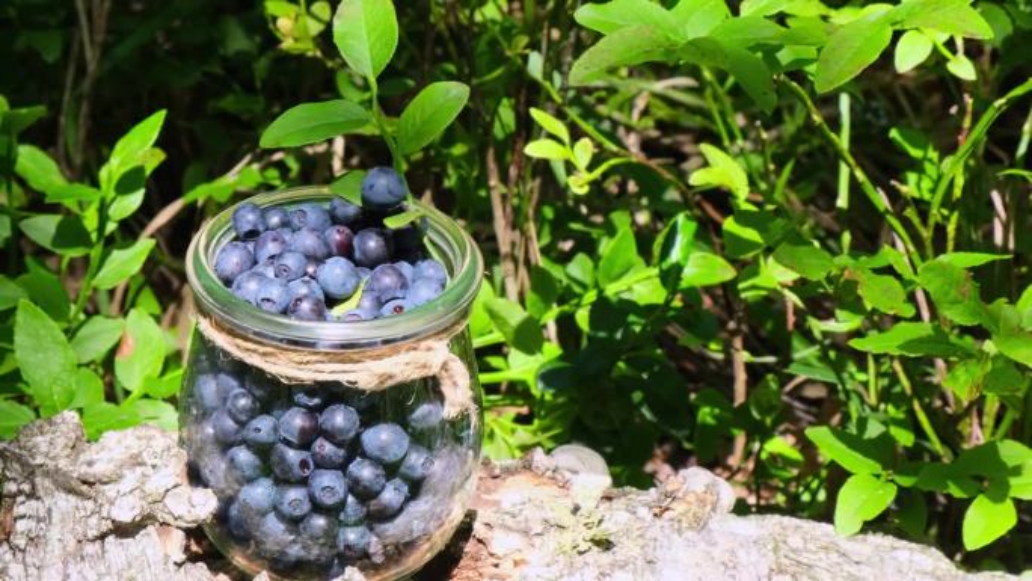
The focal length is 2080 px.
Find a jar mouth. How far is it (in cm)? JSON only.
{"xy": [335, 331], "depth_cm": 48.3}
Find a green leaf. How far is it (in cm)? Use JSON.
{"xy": [912, 341], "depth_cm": 55.1}
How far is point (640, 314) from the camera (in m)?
0.67
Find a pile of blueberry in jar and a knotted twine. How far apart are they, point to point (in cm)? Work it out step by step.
Pile of blueberry in jar: at (331, 258), depth: about 50.4 cm
Knotted twine: at (358, 364), depth: about 48.8 cm
Difference in the image plane: about 2.6 cm
Depth difference = 50.4 - 48.8 = 1.6 cm
Total distance = sqrt(difference in the image plane^2 + depth difference^2) = sqrt(2.6^2 + 1.6^2) = 3.1 cm
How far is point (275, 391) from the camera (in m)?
0.50
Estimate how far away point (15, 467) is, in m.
0.55
